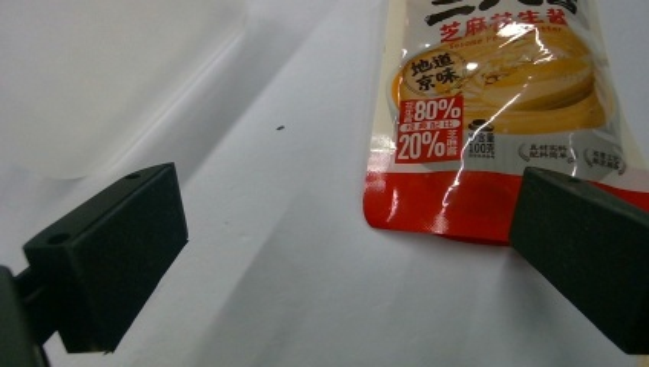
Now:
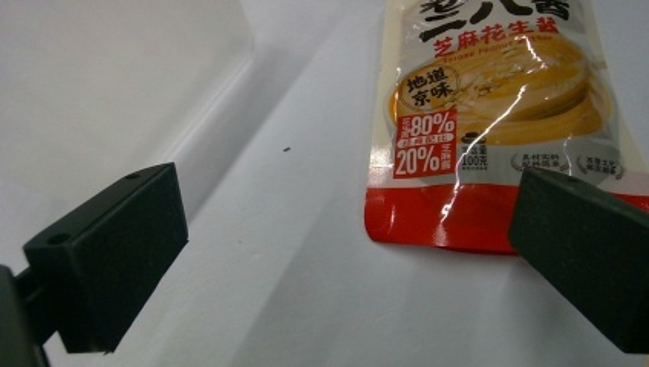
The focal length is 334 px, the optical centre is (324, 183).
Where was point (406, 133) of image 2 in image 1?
[409, 118]
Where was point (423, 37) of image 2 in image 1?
[429, 20]
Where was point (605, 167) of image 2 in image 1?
[609, 162]
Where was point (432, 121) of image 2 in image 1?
[437, 107]
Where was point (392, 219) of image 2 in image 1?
[393, 205]
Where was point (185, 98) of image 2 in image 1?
[171, 65]
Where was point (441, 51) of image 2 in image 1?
[448, 36]
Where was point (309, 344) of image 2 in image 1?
[301, 333]
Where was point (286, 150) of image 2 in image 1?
[280, 129]
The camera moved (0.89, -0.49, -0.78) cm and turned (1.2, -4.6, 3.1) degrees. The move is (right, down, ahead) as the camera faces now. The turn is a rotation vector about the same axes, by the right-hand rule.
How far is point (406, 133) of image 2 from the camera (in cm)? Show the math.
Same point in image 1: (409, 118)
Lens distortion: small
Without the rotation = (409, 118) rotated by (-1.2, 4.6, -3.1) degrees = (434, 118)
Shift in x = 434 - 406 = 28 px
Pixels from centre = 434 - 324 = 110 px
Depth = (focal length * move right - pixels from centre * move ahead) / shift = (334 * 0.89 - 110 * (-0.78)) / 28 = (297.26 - (-85.8)) / 28 = 383.06 / 28 = 13.7 cm
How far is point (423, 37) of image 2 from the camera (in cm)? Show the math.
Same point in image 1: (429, 20)
Lens distortion: small
Without the rotation = (429, 20) rotated by (-1.2, 4.6, -3.1) degrees = (449, 18)
Shift in x = 449 - 423 = 26 px
Pixels from centre = 449 - 324 = 125 px
Depth = (focal length * move right - pixels from centre * move ahead) / shift = (334 * 0.89 - 125 * (-0.78)) / 26 = (297.26 - (-97.5)) / 26 = 394.76 / 26 = 15.2 cm
